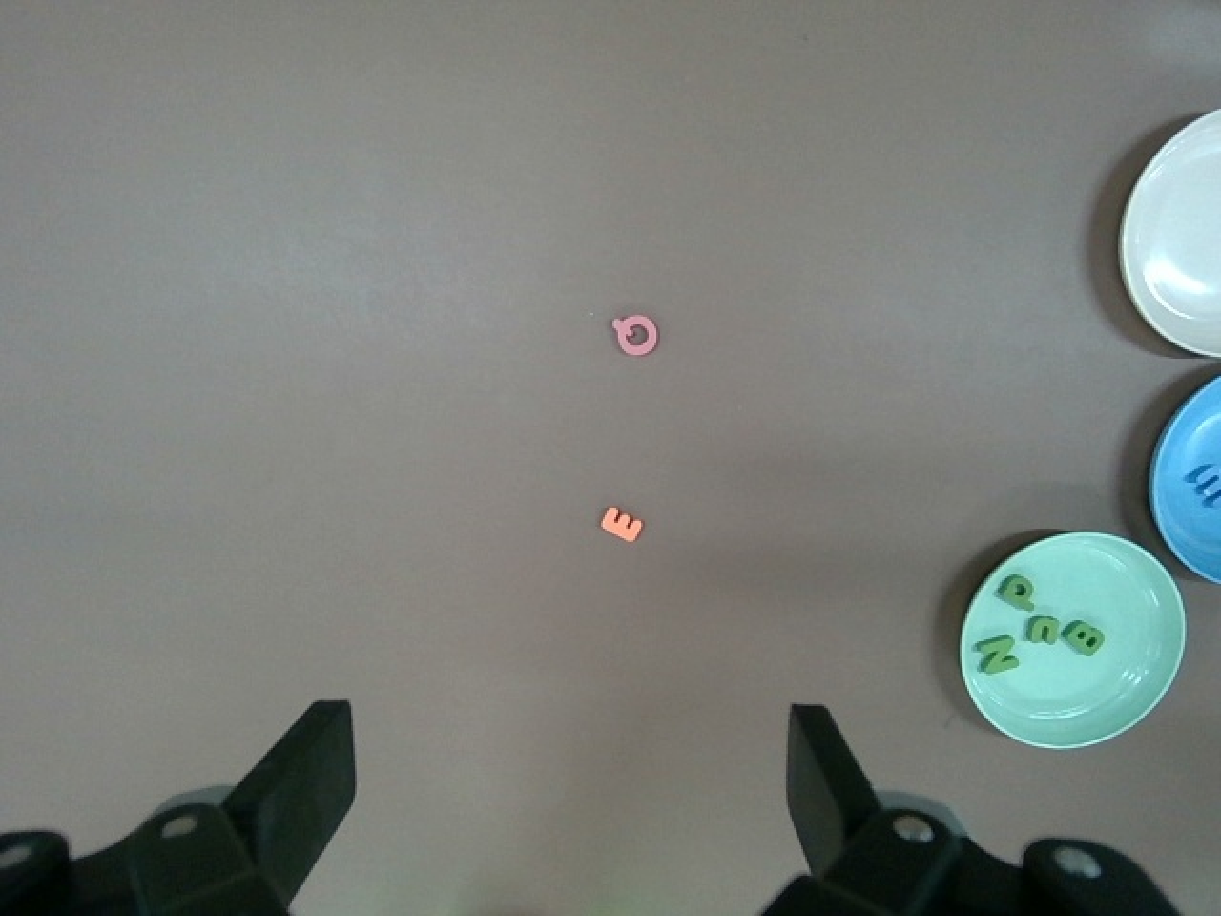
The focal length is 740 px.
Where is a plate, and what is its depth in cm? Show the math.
Location: (1099, 596)
Edges: (962, 640), (1183, 640)
Size in the image = 1183 - 962 = 221 px
Real size ≈ 19.1 cm
Depth = focal length · real size / size in the image = 740 · 19.1 / 221 = 64.0 cm
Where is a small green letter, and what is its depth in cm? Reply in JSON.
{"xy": [1015, 590], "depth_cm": 65.0}
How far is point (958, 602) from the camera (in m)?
0.66
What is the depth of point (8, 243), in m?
0.60
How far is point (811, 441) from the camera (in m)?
0.64
